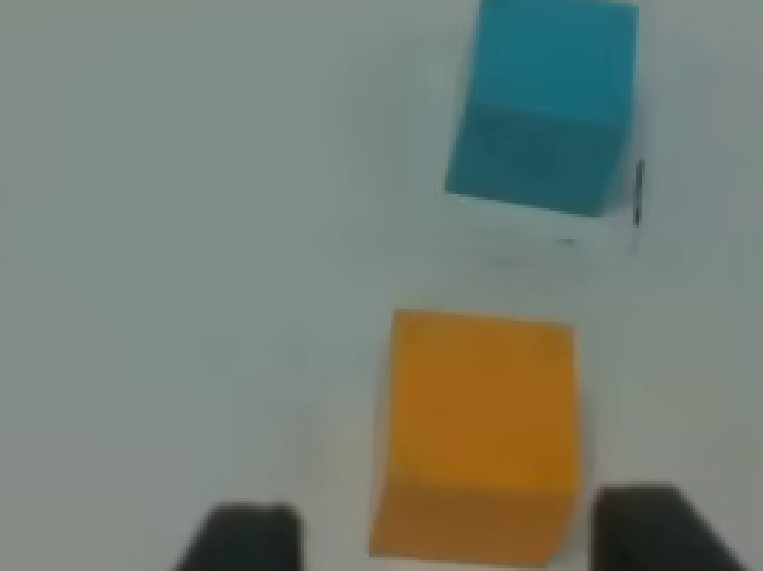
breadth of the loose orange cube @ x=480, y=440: 4 centimeters
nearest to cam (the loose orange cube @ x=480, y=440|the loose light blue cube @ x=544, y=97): The loose orange cube
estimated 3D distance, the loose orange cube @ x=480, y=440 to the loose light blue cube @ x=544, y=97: 10 centimeters
